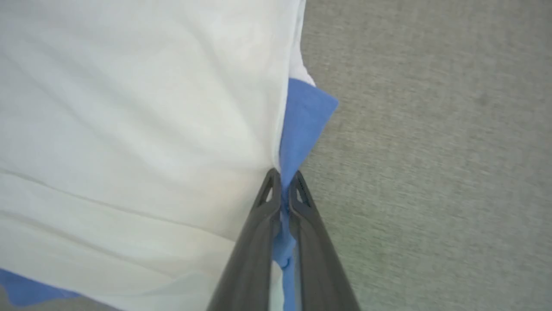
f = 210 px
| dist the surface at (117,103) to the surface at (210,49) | 0.056 metres |
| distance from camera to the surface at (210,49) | 0.108 metres |
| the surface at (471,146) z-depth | 0.103 metres |
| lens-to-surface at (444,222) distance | 0.103 metres |
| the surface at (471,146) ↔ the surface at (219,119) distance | 0.126 metres |
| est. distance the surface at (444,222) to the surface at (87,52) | 0.204 metres |
